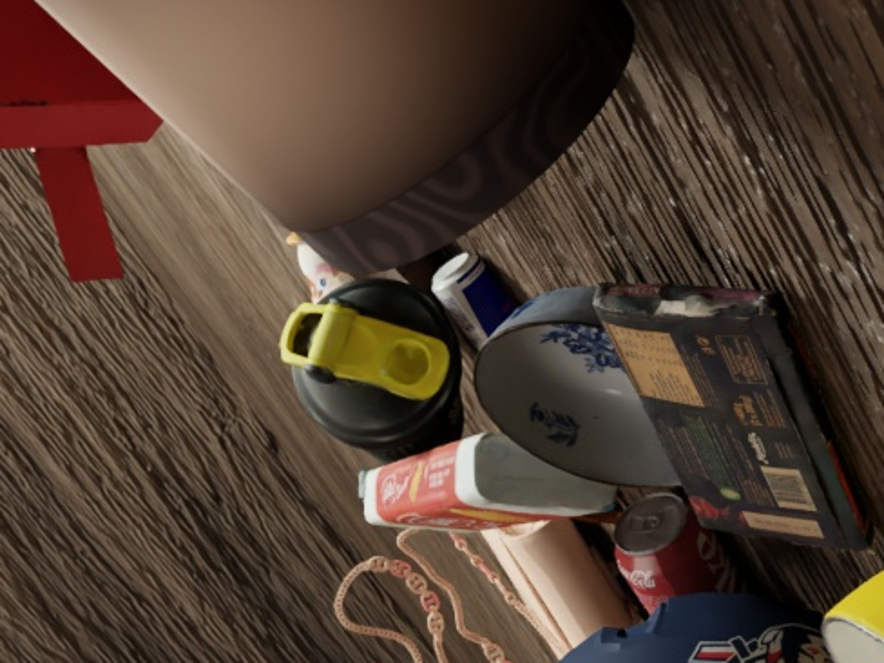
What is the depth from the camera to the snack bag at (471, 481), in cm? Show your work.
Opposite edges: (364, 516), (615, 487)
True span across the view ≈ 13.9 cm
Apparent span = sqrt((615 - 364)^2 + (516 - 487)^2) = 253 px
Focal length ≈ 1660 px
Distance = focal length * true span / apparent span = 1660 * 13.9 / 253 = 91.2 cm
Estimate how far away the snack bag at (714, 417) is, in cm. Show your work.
Opposite edges: (598, 290), (868, 544)
True span across the view ≈ 14.5 cm
Apparent span = sqrt((868 - 598)^2 + (544 - 290)^2) = 371 px
Distance = focal length * true span / apparent span = 1660 * 14.5 / 371 = 64.9 cm
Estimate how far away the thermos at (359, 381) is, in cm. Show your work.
Opposite edges: (281, 357), (461, 357)
True span across the view ≈ 10.8 cm
Apparent span = 461 - 281 = 180 px
Distance = focal length * true span / apparent span = 1660 * 10.8 / 180 = 99.6 cm
